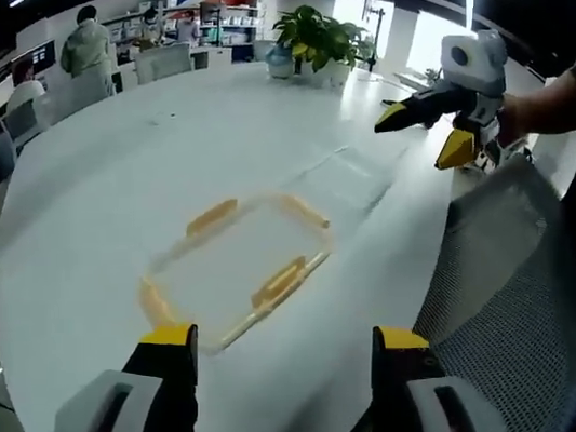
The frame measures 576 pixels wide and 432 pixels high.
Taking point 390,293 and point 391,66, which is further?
point 391,66

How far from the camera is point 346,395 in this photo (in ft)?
0.45

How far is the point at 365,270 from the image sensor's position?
0.737 feet

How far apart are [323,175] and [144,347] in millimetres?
310

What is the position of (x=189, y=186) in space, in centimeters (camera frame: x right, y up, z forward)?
(-13.2, 4.0, 28.7)

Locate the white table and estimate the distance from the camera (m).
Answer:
(107, 181), 0.280 m

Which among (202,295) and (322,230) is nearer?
(202,295)

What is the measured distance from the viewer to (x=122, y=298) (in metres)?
0.17

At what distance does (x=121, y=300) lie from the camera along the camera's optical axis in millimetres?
165

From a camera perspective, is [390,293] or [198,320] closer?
[198,320]

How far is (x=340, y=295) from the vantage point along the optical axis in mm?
203

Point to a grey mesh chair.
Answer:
[496,268]

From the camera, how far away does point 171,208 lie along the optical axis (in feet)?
0.84

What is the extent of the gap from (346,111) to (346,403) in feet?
2.09

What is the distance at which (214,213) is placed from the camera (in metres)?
0.22

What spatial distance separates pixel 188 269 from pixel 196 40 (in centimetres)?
521.2

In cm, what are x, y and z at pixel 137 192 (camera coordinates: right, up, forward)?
(-21.0, 3.4, 27.0)

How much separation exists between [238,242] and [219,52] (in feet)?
11.45

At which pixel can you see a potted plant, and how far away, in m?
(318, 36), 0.611 m

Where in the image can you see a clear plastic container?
(235,262)

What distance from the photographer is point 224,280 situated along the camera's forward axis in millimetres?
200
